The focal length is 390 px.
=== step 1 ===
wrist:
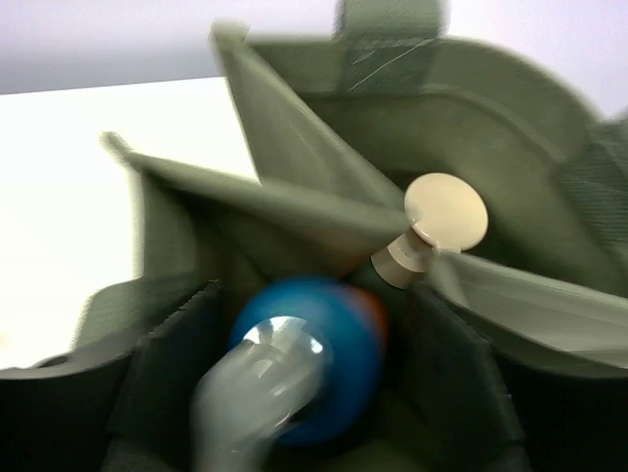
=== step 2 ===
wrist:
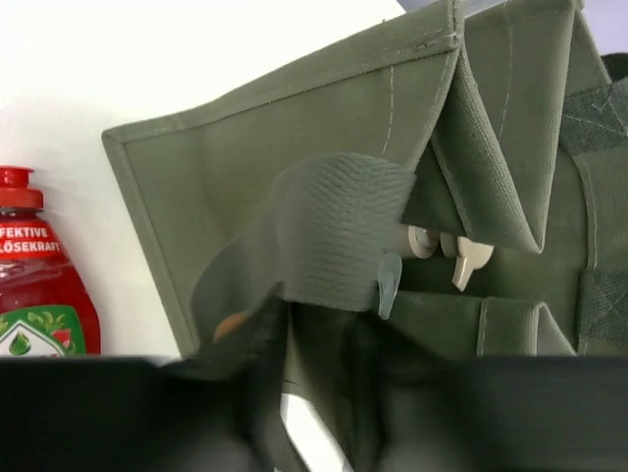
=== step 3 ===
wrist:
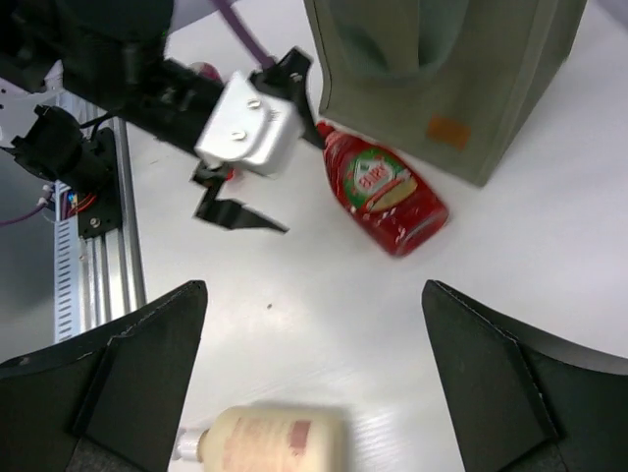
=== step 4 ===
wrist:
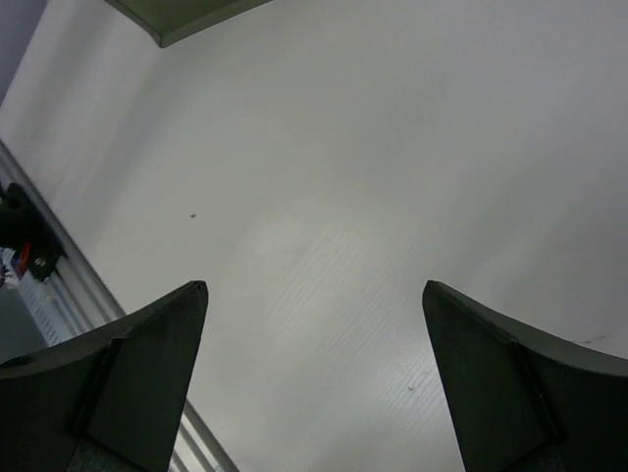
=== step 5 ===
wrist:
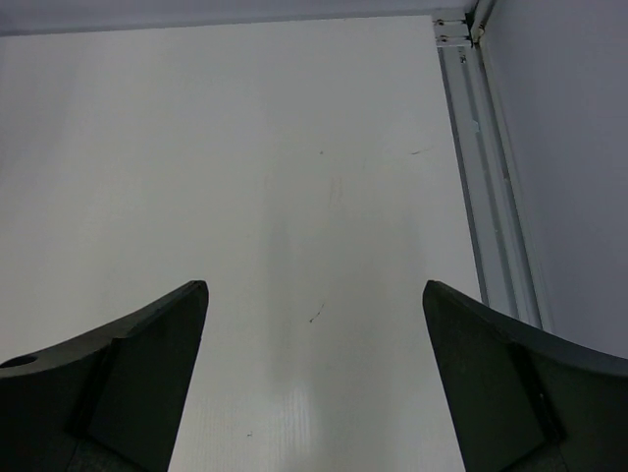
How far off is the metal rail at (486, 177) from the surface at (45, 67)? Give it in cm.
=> 59.8
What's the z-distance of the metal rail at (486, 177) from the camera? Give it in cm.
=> 45.9
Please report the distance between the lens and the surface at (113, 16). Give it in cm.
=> 54.1
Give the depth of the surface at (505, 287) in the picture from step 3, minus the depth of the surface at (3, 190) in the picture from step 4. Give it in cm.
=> -26.1
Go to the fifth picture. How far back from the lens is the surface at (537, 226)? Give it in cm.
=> 43.6
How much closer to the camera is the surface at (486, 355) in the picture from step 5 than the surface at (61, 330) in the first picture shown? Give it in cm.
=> 23.7
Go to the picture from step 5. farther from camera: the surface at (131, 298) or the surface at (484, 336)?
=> surface at (131, 298)
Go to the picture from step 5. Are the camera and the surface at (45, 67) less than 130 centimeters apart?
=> Yes.
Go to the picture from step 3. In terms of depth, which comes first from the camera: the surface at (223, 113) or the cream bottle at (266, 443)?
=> surface at (223, 113)
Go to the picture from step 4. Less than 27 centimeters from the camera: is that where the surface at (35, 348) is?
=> No.
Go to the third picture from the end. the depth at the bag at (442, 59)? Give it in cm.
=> 35.0
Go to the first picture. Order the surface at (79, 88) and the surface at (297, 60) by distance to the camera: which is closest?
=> surface at (297, 60)
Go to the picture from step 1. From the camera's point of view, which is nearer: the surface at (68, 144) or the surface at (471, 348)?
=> surface at (471, 348)
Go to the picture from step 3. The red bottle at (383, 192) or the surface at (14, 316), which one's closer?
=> red bottle at (383, 192)
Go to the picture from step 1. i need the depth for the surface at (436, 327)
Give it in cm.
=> 10.7
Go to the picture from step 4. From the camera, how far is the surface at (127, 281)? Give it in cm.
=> 49.1
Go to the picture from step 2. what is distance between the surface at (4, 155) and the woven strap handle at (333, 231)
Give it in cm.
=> 25.5
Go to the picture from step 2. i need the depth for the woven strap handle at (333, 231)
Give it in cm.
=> 10.5
